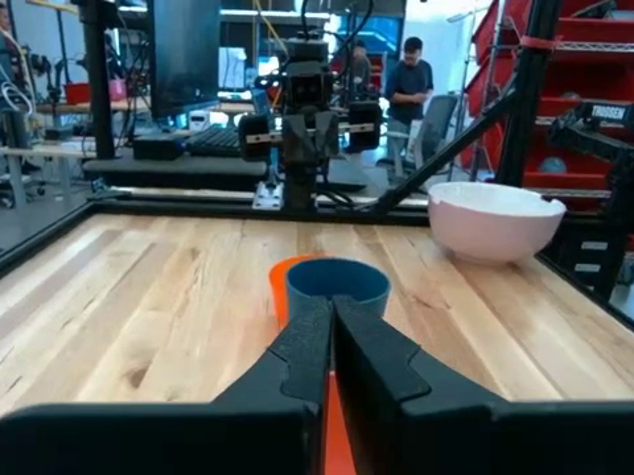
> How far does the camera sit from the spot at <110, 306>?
45.3 cm from the camera.
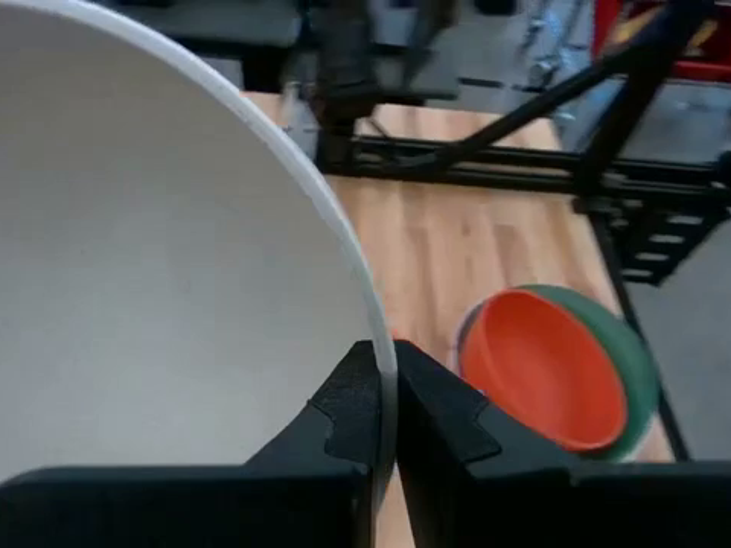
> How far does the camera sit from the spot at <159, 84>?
9.9 cm from the camera.
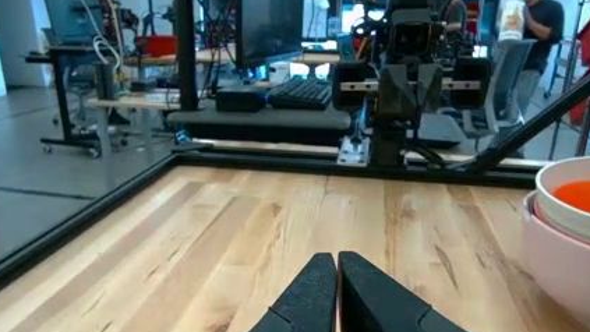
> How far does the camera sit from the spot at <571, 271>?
34.2 cm from the camera.
